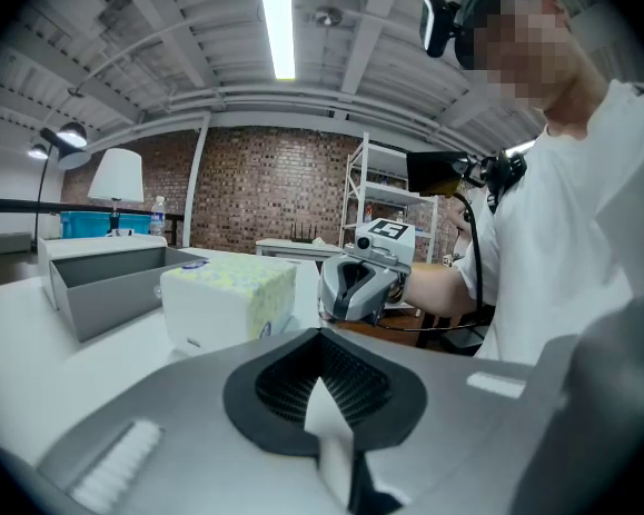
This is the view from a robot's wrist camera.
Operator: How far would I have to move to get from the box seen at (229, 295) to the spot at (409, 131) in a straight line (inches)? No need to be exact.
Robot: ~120 inches
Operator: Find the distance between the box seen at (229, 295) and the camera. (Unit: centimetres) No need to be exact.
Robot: ~10 centimetres
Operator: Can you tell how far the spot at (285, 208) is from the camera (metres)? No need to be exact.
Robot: ~2.06 metres
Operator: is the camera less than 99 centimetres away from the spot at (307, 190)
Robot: no
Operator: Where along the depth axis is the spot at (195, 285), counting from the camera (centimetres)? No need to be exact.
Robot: ~10 centimetres
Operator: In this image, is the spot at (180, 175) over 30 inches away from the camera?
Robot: yes
